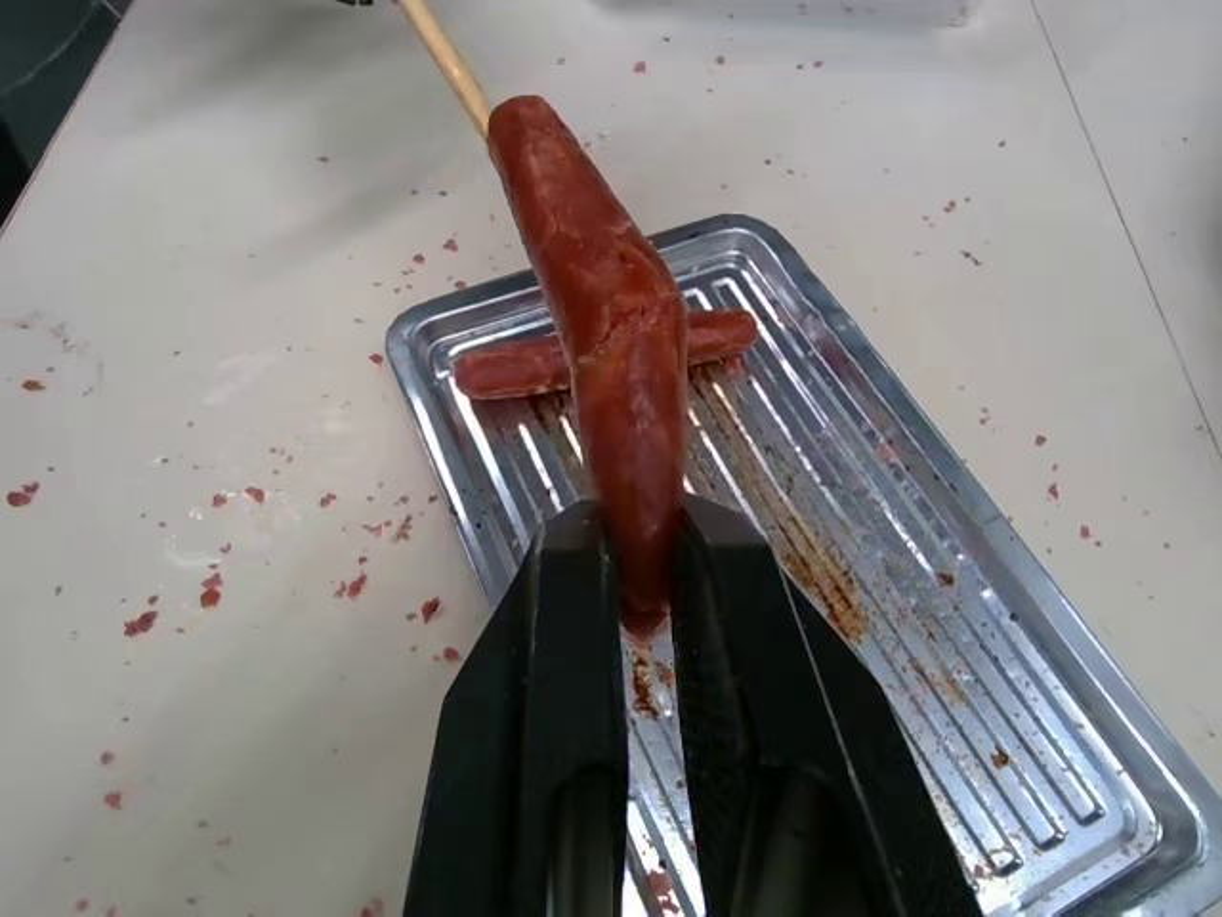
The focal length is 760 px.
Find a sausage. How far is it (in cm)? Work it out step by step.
Position in the image: (613, 295)
Opposite edges: (572, 370), (686, 338)
Apparent size = √((686 - 572)² + (370 - 338)²) = 118 px
Physical size ≈ 1.6 cm
Distance = focal length · physical size / apparent size = 760 · 1.6 / 118 = 10.3 cm
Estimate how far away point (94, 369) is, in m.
0.23
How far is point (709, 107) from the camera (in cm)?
29.4
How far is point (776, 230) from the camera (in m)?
0.25
